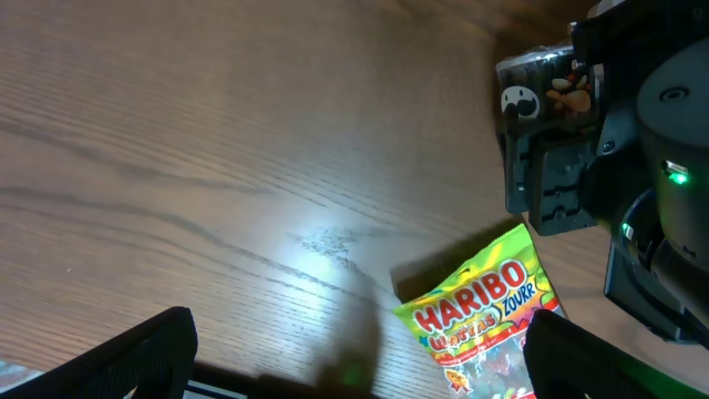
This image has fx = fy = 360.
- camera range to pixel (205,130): 33.3 cm.
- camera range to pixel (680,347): 34.7 cm.
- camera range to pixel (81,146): 34.3 cm.
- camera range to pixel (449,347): 33.0 cm.
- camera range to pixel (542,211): 22.0 cm.
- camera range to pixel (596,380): 6.8 cm.
